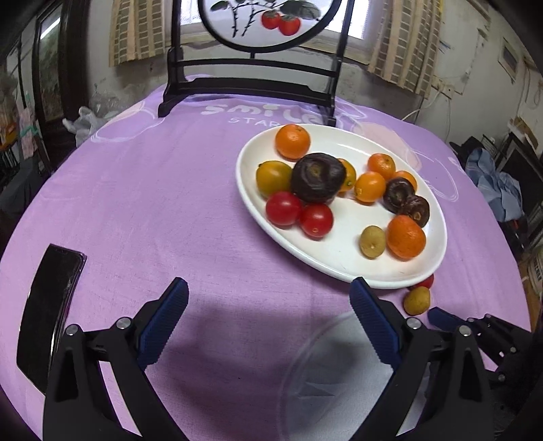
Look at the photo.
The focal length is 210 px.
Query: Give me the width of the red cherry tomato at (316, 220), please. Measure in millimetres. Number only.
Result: 29
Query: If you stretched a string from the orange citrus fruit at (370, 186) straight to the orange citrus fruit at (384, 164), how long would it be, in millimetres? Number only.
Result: 67
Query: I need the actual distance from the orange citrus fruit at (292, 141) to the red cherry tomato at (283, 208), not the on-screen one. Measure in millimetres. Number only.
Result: 114
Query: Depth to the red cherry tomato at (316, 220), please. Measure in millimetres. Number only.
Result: 168
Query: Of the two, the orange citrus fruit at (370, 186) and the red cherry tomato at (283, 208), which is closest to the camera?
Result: red cherry tomato
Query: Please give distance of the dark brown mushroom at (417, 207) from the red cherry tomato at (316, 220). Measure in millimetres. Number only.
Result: 124
